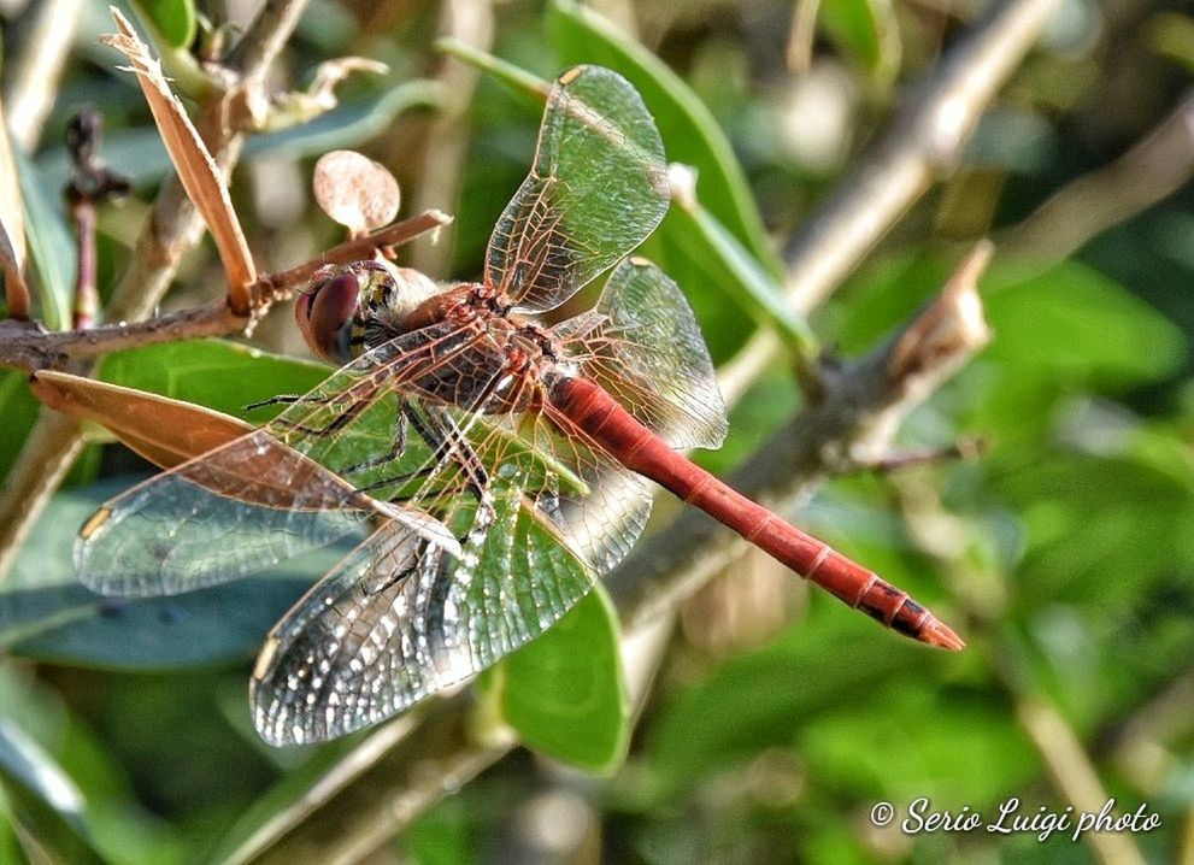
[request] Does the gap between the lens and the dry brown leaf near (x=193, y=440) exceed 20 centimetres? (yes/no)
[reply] no
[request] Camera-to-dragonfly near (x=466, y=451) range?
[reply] about 12 centimetres
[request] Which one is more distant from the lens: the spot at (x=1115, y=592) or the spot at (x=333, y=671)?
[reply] the spot at (x=1115, y=592)
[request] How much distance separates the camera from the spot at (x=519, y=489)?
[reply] about 12 centimetres
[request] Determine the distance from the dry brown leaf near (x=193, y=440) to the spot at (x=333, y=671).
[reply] about 2 centimetres
